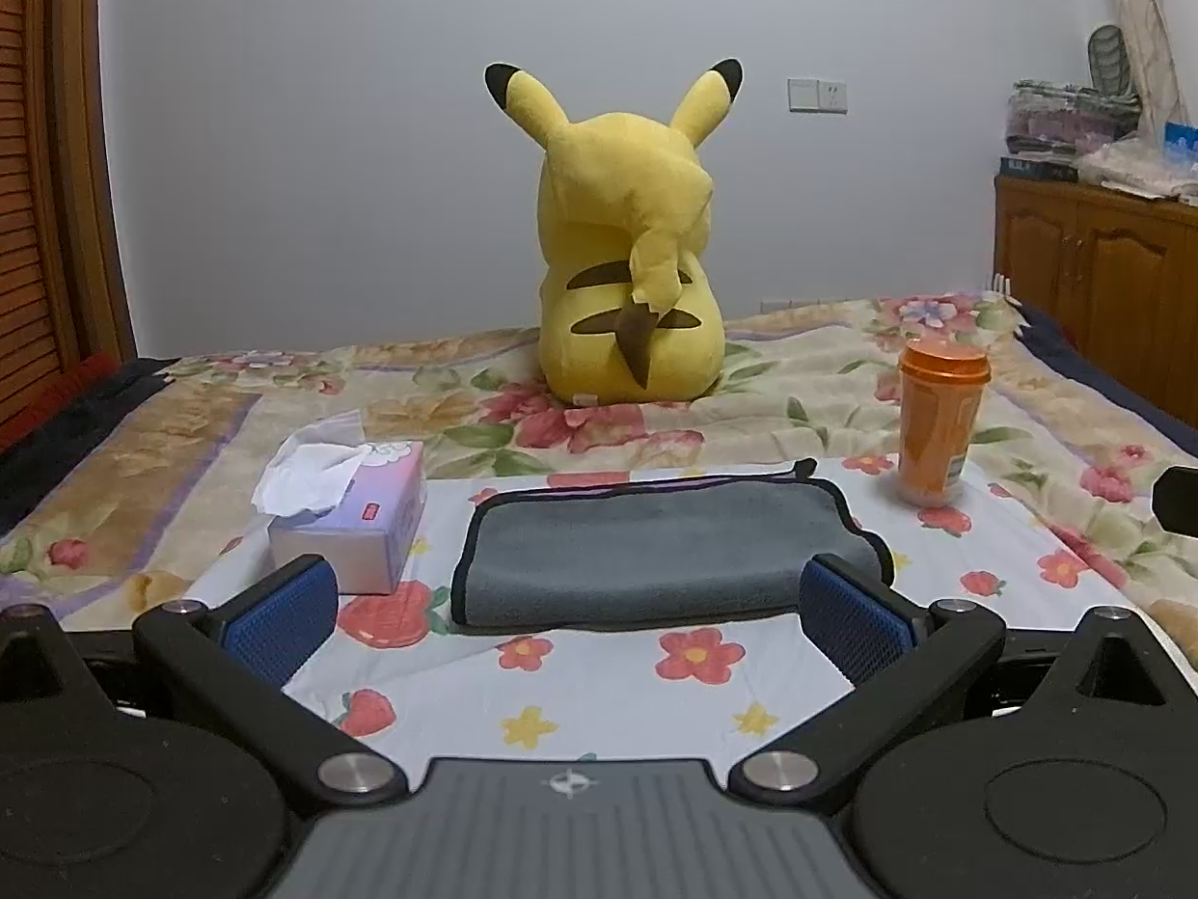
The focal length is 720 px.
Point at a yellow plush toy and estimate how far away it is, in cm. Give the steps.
Pixel: (628, 237)
Edges: (614, 112), (618, 402)
Size in the image = √((618 - 614)² + (402 - 112)²) = 290 px
Actual size ≈ 35.7 cm
Depth = focal length · actual size / size in the image = 720 · 35.7 / 290 = 88.6 cm
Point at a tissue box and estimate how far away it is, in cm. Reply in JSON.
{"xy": [354, 517], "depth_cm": 48.4}
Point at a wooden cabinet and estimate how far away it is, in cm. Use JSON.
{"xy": [1163, 277], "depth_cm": 117.2}
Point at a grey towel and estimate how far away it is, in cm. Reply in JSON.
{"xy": [652, 551], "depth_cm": 51.4}
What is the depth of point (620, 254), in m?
0.843
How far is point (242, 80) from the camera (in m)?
1.627
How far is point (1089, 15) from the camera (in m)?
1.598
